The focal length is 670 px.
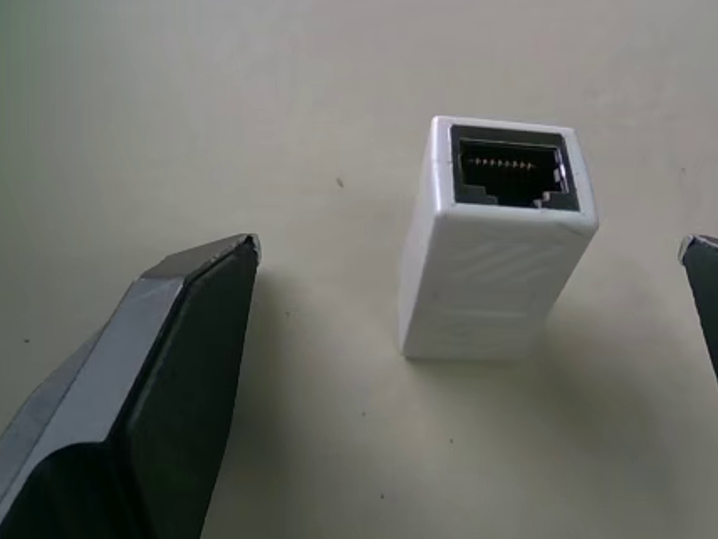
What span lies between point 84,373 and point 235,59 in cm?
8.5

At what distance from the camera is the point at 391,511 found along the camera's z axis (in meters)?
0.092

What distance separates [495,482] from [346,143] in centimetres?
6.6

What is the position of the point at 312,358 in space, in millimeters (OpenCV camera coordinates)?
(-7, 13, 103)

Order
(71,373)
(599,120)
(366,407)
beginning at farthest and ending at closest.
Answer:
(599,120)
(366,407)
(71,373)

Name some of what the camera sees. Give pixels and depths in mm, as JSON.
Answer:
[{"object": "white coupler", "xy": [495, 240], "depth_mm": 83}]

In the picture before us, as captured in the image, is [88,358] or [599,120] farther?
[599,120]

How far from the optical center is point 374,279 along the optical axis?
111 millimetres

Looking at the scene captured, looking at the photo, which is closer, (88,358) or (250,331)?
(88,358)

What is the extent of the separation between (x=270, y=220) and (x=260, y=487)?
0.144 ft

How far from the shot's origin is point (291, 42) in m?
0.139

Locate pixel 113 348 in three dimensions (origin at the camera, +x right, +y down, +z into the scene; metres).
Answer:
(-0.025, 0.008, 0.070)

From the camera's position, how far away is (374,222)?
4.57 inches

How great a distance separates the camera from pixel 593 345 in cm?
10.5

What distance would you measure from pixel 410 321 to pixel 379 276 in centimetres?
1.8

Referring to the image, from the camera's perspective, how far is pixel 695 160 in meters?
0.134

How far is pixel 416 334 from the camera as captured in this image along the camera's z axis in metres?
0.097

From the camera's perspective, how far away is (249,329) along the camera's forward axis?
0.105m
